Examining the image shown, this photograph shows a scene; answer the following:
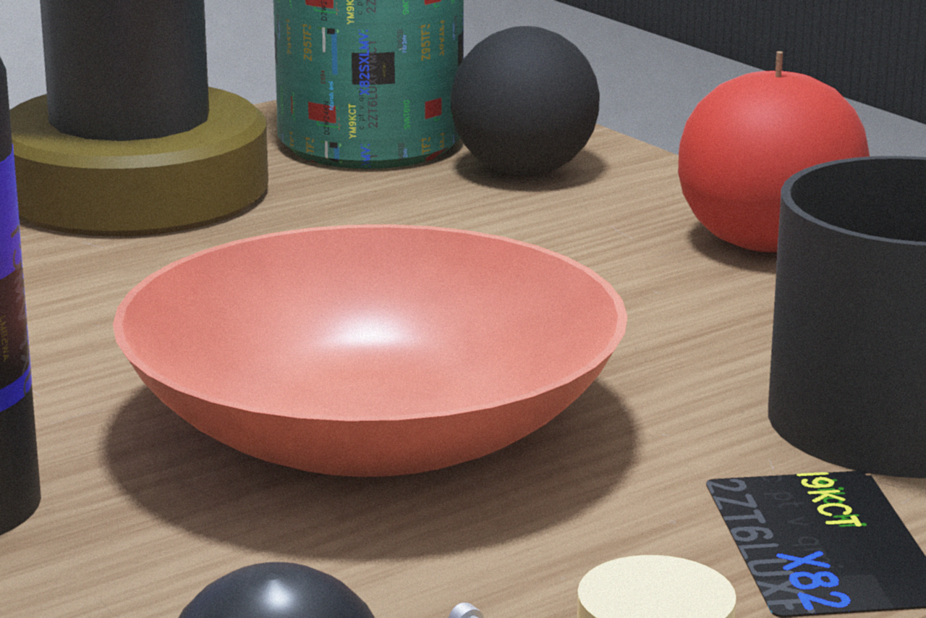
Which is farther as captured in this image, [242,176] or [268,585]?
[242,176]

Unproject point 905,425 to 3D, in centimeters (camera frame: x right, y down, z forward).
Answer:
(14.1, 3.7, 68.1)

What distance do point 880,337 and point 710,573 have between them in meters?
0.13

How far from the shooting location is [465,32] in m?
4.57

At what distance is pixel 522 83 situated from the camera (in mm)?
925

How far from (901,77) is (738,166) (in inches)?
128.08

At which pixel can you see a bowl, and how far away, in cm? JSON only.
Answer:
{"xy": [370, 344], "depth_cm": 76.8}

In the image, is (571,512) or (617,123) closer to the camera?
(571,512)

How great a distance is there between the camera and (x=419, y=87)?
3.155 feet

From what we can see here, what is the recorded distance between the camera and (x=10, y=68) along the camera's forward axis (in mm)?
4305

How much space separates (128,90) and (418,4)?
0.14 metres

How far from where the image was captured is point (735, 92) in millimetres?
853

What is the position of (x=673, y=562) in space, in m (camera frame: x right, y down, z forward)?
(0.058, 0.070, 0.588)

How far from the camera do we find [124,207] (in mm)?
884

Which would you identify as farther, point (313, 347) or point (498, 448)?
point (313, 347)

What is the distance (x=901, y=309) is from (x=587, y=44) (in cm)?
385.7

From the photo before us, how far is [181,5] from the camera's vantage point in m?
0.89

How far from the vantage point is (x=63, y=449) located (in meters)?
0.71
